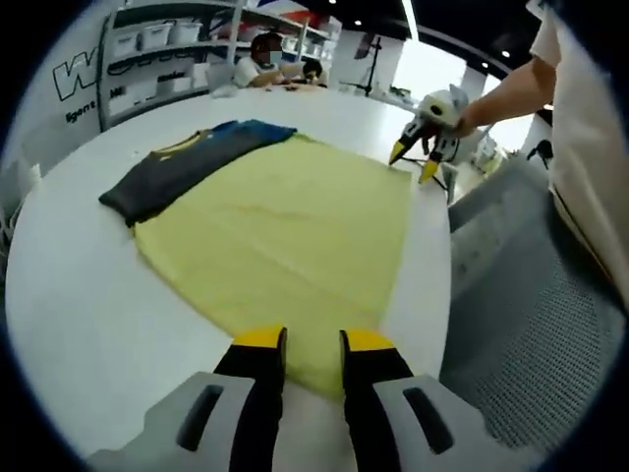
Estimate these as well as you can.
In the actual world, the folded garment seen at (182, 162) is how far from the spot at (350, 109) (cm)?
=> 79.7 centimeters.
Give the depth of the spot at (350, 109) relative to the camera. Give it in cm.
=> 81.3 centimeters.
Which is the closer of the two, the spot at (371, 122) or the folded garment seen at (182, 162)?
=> The folded garment seen at (182, 162).
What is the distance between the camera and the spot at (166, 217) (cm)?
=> 18.6 centimeters.
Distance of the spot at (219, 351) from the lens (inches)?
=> 4.5 inches.
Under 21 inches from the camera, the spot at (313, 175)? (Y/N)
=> Y.
